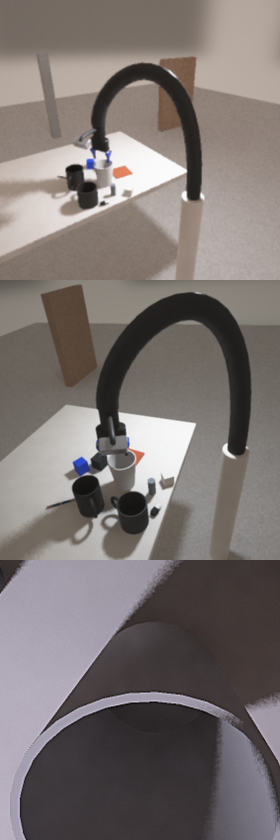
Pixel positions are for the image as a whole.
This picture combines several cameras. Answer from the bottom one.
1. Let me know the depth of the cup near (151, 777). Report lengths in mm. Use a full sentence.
The cup near (151, 777) lies at roughly 248mm from the camera.
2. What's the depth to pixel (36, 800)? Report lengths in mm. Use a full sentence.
The scene depth at pixel (36, 800) is 187mm.
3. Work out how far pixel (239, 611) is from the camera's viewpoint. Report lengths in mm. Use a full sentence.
Along the camera's viewing axis, pixel (239, 611) is 250mm out.
